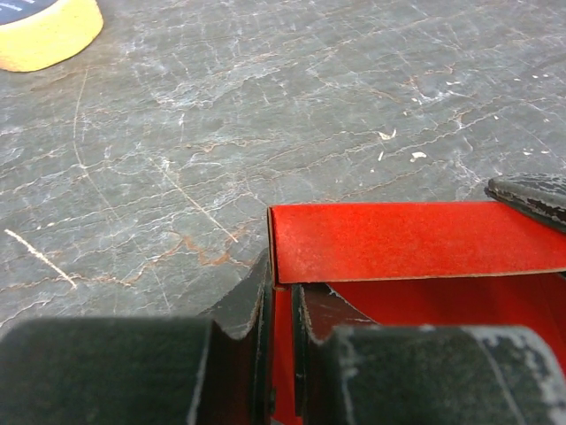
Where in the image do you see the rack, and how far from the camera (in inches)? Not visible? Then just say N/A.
N/A
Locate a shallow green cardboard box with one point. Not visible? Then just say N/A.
N/A
